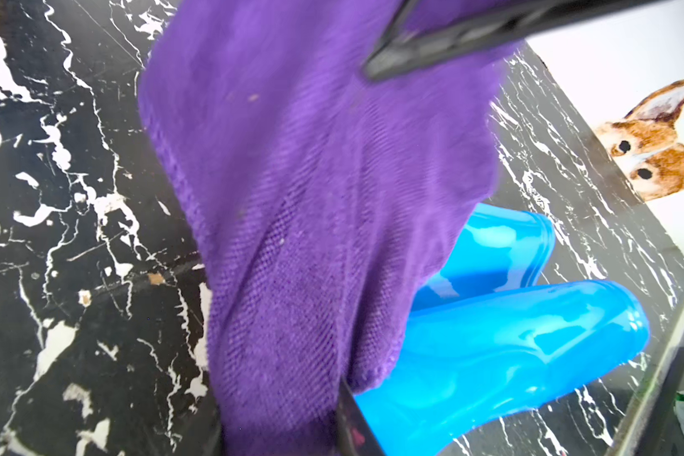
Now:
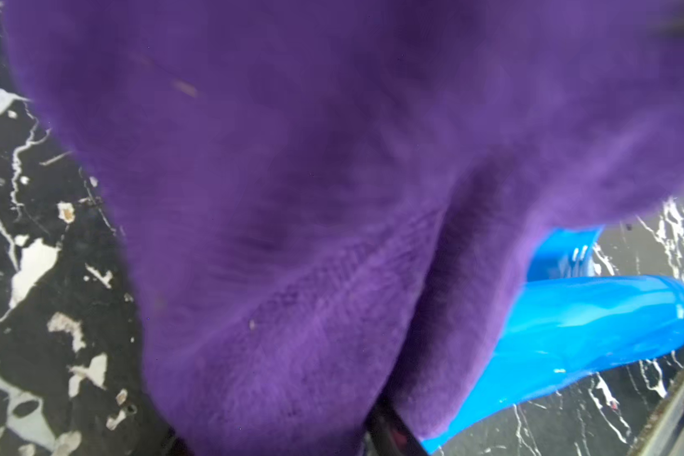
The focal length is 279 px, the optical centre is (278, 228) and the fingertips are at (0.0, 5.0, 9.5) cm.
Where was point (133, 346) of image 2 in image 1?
[132, 411]
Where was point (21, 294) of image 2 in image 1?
[44, 369]
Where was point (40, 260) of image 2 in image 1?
[61, 339]
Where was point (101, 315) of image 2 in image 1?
[107, 385]
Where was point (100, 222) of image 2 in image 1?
[111, 305]
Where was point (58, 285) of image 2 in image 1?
[74, 359]
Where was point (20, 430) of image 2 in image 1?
out of view
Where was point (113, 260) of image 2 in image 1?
[120, 336]
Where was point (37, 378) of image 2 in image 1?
[51, 443]
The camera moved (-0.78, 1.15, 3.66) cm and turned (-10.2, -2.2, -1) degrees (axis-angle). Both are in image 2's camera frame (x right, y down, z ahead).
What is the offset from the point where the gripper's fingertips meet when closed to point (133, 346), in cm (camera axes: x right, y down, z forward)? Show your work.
In image 1: (132, 411)
Lens distortion: small
Without the rotation = (132, 411) rotated by (10.2, 2.2, 1) degrees = (155, 342)
Disparity in x = 155 - 133 = 22 px
Pixels from centre = 155 - 278 = -123 px
Depth = (focal length * move right - pixels from centre * move ahead) / disparity = (279 * (-0.78) - (-123) * 3.66) / 22 = (-217.62 - (-450.18)) / 22 = 232.56 / 22 = 10.6 cm
Right of the camera ≈ -5.6 cm
Down from the camera ≈ 4.2 cm
From the fingertips = (right, down, depth) - fingertips = (-5.6, 4.2, 10.6) - (0.0, 5.0, 9.5) = (-5.6, -0.8, 1.1) cm
Between the fingers? no
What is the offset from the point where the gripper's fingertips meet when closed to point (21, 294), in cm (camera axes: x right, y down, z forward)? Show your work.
In image 1: (44, 369)
Lens distortion: small
Without the rotation = (44, 369) rotated by (10.2, 2.2, 1) degrees = (74, 305)
Disparity in x = 74 - 21 = 53 px
Pixels from centre = 74 - 278 = -204 px
Depth = (focal length * move right - pixels from centre * move ahead) / disparity = (279 * (-0.78) - (-204) * 3.66) / 53 = (-217.62 - (-746.64)) / 53 = 529.02 / 53 = 10.0 cm
Right of the camera ≈ -9.2 cm
Down from the camera ≈ 2.2 cm
From the fingertips = (right, down, depth) - fingertips = (-9.2, 2.2, 10.0) - (0.0, 5.0, 9.5) = (-9.2, -2.8, 0.5) cm
Between the fingers? no
